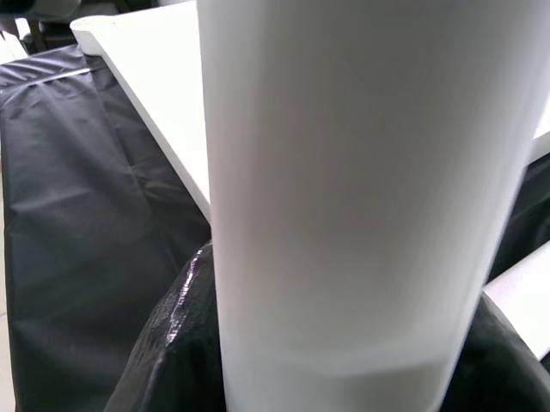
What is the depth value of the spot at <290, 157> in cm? approximately 5 centimetres
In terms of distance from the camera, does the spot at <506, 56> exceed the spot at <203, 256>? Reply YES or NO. NO
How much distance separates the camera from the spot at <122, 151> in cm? approximately 35 centimetres
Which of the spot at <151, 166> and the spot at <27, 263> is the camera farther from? the spot at <151, 166>
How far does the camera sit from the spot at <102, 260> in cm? approximately 26 centimetres
